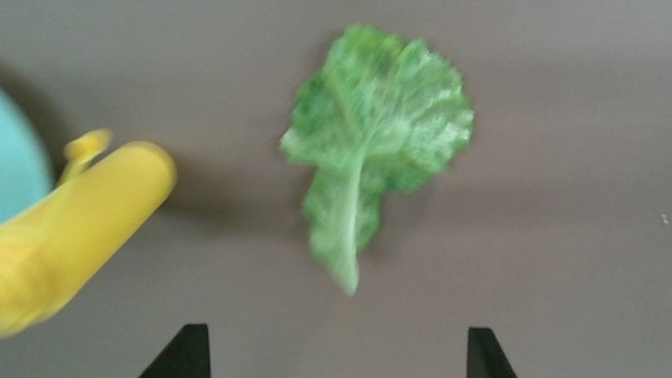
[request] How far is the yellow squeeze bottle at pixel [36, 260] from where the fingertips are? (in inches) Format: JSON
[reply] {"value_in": 5.6}
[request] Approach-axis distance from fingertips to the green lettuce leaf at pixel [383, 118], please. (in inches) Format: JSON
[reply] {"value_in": 6.3}
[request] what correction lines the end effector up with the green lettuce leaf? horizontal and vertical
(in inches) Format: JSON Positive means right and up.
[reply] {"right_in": 0.7, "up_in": 2.9}
